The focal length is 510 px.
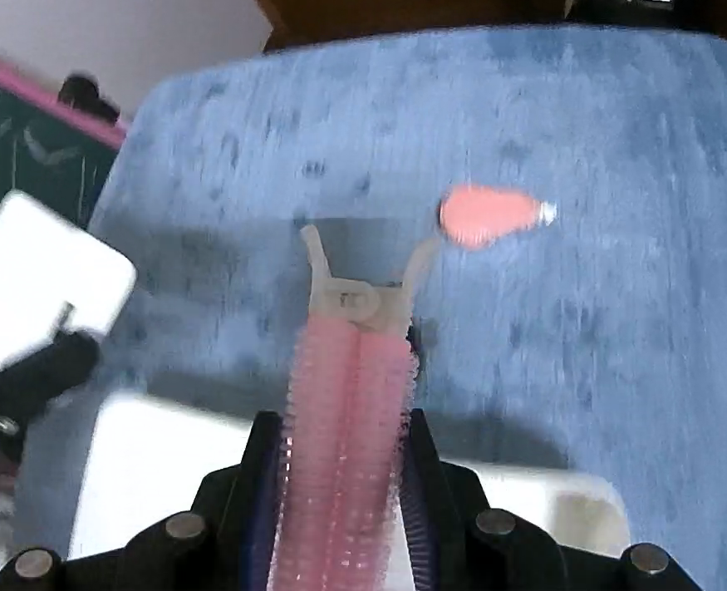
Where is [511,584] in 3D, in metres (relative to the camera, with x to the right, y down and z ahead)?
(0.022, 0.041, 0.063)

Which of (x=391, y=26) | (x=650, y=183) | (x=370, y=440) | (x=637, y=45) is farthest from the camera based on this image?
(x=391, y=26)

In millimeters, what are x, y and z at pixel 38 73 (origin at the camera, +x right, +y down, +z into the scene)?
(-618, -427, 773)

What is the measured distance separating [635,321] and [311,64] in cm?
38.6

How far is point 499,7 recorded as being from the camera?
127.7cm

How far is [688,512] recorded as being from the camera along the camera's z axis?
0.242m

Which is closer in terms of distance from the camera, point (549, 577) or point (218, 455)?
point (549, 577)

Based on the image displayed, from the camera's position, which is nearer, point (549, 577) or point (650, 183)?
point (549, 577)

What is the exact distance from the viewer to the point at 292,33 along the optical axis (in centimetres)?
153.1

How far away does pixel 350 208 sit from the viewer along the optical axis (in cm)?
39.9

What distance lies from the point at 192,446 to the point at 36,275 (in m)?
0.258

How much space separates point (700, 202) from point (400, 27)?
137.0 cm

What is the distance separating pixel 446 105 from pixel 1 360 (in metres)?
0.380

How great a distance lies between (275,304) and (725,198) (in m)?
0.351

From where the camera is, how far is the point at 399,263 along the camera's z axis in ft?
1.204

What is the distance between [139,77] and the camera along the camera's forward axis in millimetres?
1031

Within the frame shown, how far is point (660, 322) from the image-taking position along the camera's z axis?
0.291 m

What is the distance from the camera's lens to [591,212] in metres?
0.334

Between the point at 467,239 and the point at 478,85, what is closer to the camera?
the point at 467,239

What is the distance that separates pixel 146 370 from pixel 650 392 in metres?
0.382

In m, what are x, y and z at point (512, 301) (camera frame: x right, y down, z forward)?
(0.098, 0.004, 0.330)

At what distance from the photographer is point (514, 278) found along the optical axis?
0.335 metres

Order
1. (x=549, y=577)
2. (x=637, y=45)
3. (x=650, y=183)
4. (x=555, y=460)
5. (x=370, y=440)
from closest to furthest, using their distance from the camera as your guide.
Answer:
(x=549, y=577) < (x=370, y=440) < (x=555, y=460) < (x=650, y=183) < (x=637, y=45)
